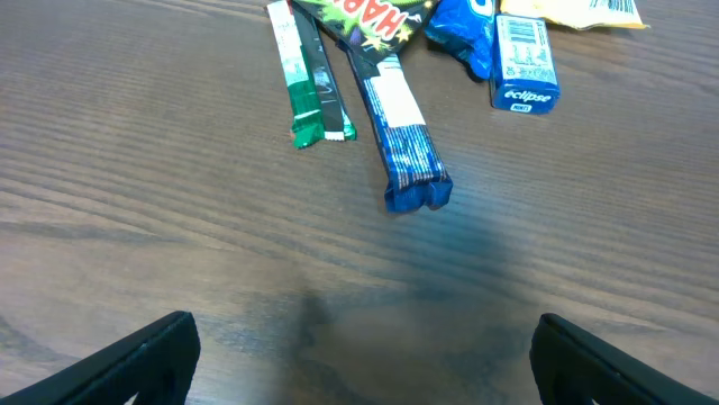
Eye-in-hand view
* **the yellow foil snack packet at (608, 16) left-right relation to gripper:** right
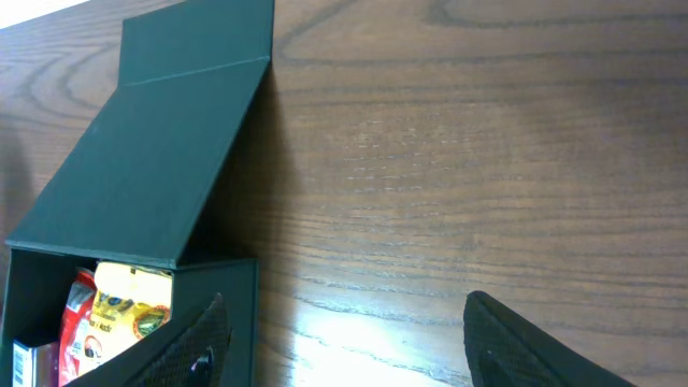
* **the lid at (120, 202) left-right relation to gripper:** left
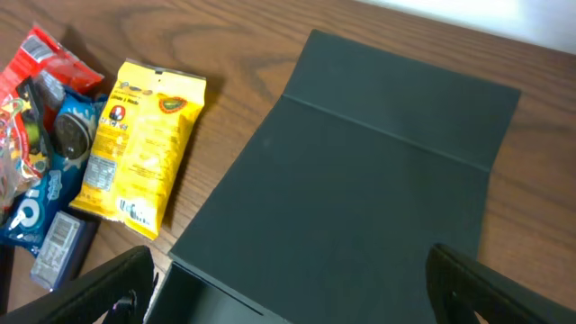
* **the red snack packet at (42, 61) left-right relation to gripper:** left
